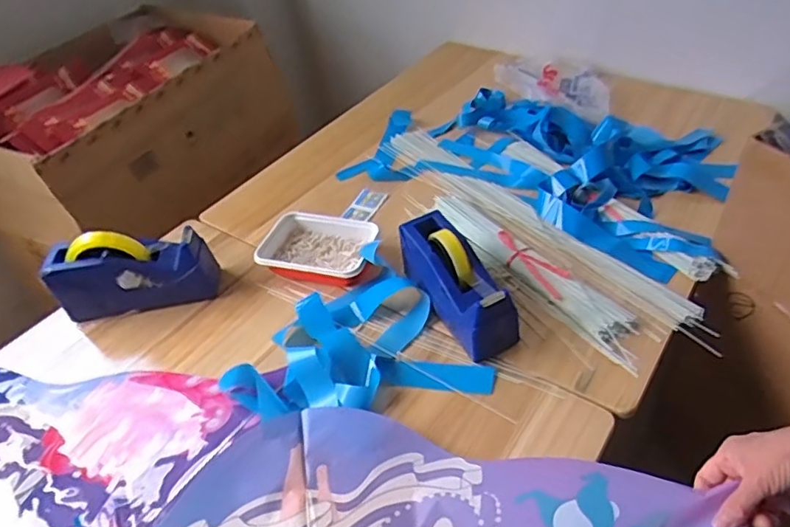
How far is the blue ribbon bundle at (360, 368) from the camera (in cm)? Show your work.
Edge pixels: (219, 388), (378, 242)
Actual size ≈ 28.1 cm
Apparent size = √((378 − 219)² + (388 − 242)²) = 216 px
Focal length ≈ 570 px
Distance = focal length × actual size / apparent size = 570 × 28.1 / 216 = 74.2 cm
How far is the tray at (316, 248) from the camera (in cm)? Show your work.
Edge pixels: (255, 248), (365, 263)
Actual size ≈ 16.8 cm
Apparent size = √((365 − 255)² + (263 − 248)²) = 111 px
Distance = focal length × actual size / apparent size = 570 × 16.8 / 111 = 86.3 cm
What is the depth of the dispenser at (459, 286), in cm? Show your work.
Edge pixels: (406, 221), (507, 351)
Actual size ≈ 21.8 cm
Apparent size = √((507 − 406)² + (351 − 221)²) = 165 px
Distance = focal length × actual size / apparent size = 570 × 21.8 / 165 = 75.3 cm
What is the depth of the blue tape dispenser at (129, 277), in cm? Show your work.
Edge pixels: (45, 286), (214, 256)
Actual size ≈ 24.2 cm
Apparent size = √((214 − 45)² + (286 − 256)²) = 172 px
Distance = focal length × actual size / apparent size = 570 × 24.2 / 172 = 80.2 cm
